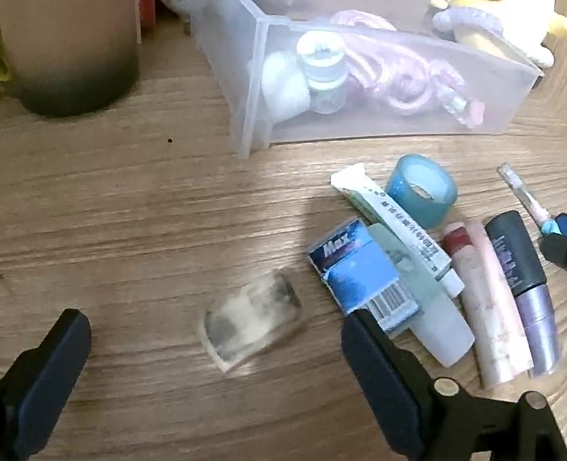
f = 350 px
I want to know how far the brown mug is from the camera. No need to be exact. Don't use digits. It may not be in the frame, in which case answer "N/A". thirteen centimetres
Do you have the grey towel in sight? no
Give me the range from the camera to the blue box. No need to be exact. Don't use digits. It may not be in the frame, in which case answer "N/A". fourteen centimetres
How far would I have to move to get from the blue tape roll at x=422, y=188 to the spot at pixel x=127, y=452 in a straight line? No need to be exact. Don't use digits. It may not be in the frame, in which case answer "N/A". nineteen centimetres
